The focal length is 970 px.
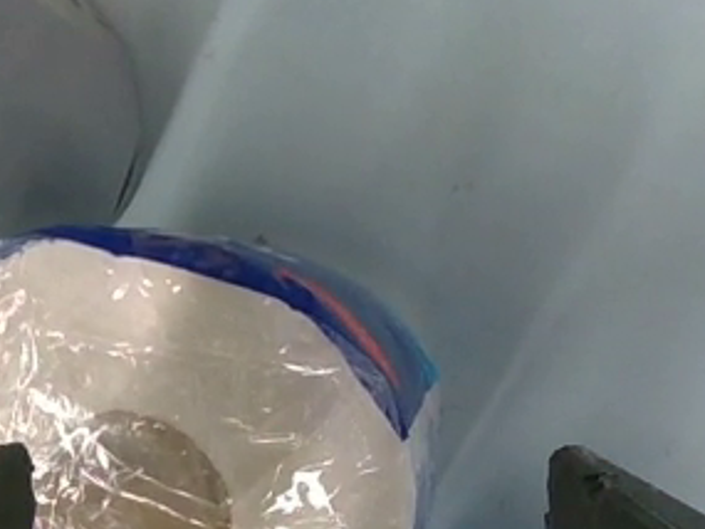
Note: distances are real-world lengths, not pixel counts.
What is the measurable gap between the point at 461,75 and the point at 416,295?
0.063 metres

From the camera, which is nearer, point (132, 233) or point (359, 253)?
point (132, 233)

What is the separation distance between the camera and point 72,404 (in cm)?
17.9

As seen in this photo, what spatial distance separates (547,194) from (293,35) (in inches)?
3.39

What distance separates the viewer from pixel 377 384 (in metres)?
0.175

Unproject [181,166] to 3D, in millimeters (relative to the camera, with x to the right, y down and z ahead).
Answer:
(-51, -29, 291)

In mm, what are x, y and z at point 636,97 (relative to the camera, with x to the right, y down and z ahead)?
(77, -45, 272)

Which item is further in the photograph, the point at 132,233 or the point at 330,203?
the point at 330,203

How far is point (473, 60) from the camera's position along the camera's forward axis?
0.279m

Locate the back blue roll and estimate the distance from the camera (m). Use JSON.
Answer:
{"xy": [171, 495], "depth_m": 0.176}

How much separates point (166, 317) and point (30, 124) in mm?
71

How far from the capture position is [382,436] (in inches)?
6.79

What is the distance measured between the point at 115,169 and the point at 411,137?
0.085 m

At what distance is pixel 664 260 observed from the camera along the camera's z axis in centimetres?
26.9

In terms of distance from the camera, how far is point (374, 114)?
11.11 inches

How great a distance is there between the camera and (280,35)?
0.288 meters

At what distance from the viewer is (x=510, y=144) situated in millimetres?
276
